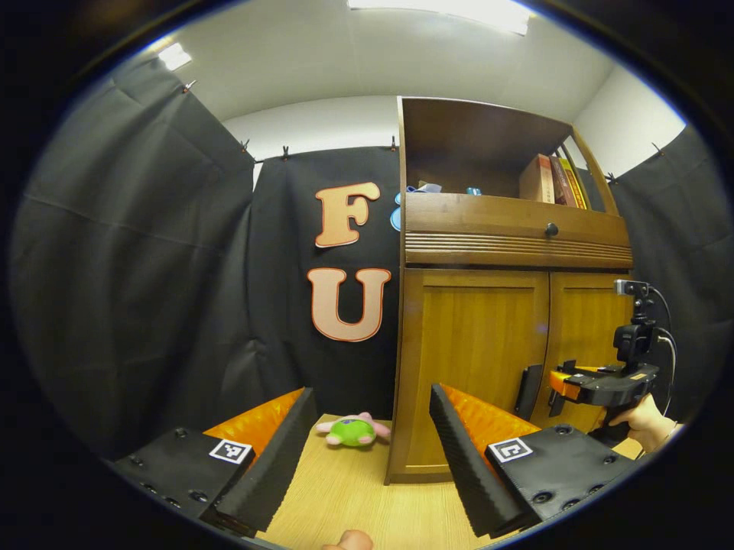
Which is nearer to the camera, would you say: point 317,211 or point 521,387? Point 521,387, I think.
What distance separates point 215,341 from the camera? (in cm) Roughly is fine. 70 cm from the camera.
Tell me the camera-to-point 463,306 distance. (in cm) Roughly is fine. It's 39 cm away.
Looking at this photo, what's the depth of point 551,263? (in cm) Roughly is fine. 36 cm, roughly.
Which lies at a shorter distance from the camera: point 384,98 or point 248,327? Point 248,327 is closer.
